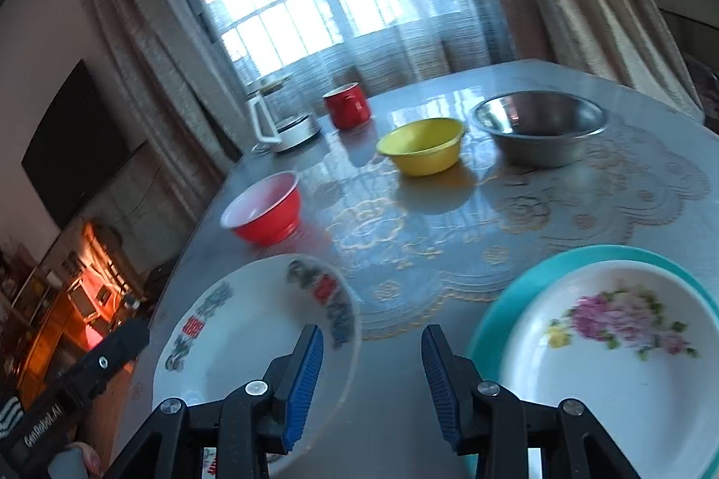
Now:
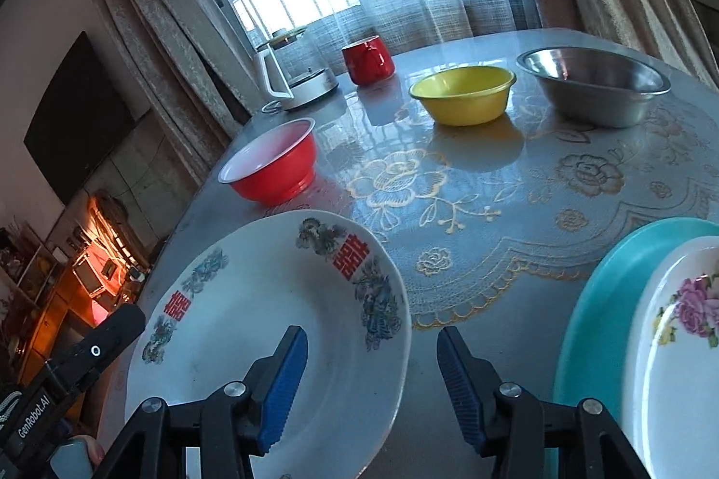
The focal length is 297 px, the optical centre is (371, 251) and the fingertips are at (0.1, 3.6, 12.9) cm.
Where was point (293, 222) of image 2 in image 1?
[283, 264]
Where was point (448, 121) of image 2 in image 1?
[409, 172]
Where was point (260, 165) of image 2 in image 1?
[254, 211]
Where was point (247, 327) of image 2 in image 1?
[248, 343]
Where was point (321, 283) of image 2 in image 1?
[303, 309]
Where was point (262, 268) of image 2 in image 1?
[259, 298]
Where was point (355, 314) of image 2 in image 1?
[327, 329]
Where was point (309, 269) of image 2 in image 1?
[294, 298]
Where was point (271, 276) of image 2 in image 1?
[266, 304]
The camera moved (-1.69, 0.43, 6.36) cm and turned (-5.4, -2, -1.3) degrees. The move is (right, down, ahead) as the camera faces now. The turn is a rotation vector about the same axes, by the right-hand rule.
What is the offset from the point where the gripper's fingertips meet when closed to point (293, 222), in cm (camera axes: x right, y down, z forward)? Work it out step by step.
Same point in image 1: (283, 264)
Lens distortion: too large to triangulate
Depth by eye: about 17.7 cm
Right of the camera = (x - centre x) * depth / focal length = (293 - 371) * 17.7 / 297 = -4.6 cm
Down from the camera = (y - centre y) * depth / focal length = (222 - 251) * 17.7 / 297 = -1.7 cm
From the fingertips = (right, down, depth) - fingertips = (-4.6, -1.7, 17.7) - (0.1, 3.6, 12.9) = (-4.7, -5.3, 4.8) cm
Would the fingertips close on that exact spot? no
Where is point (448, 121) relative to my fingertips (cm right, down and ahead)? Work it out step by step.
Same point in image 1: (409, 172)
Lens distortion: too large to triangulate
Depth by eye: about 27.0 cm
Right of the camera: about 7.7 cm
Down from the camera: about -13.0 cm
From the fingertips = (right, down, depth) - fingertips = (7.7, -13.0, 27.0) - (0.1, 3.6, 12.9) = (7.6, -16.6, 14.1) cm
Would the fingertips close on that exact spot? no
